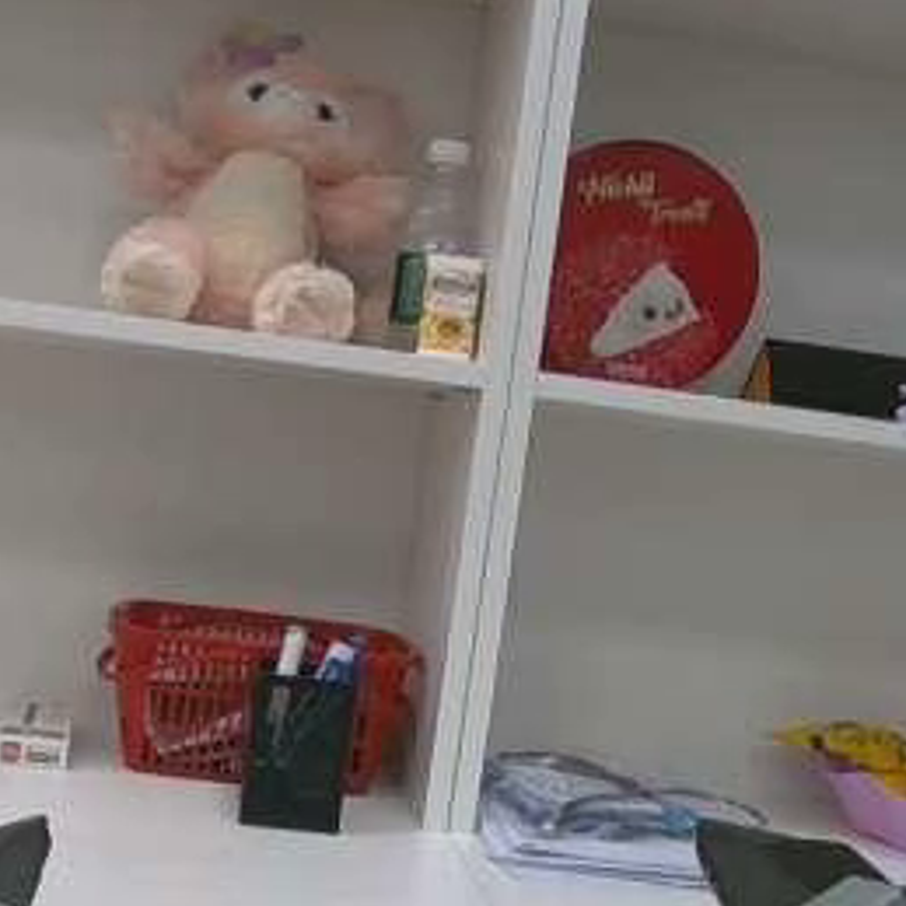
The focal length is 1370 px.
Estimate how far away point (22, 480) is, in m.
1.210
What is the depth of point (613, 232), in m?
1.156
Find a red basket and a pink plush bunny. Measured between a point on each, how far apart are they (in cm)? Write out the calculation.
Red basket: at (180, 662), depth: about 105.1 cm
Pink plush bunny: at (274, 180), depth: about 108.7 cm
Gap across the image: about 38.7 cm
Depth gap = 108.7 - 105.1 = 3.6 cm
Distance = sqrt(gap across the image^2 + depth gap^2) = sqrt(38.7^2 + 3.6^2) = 38.9 cm
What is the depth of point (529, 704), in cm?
126.0
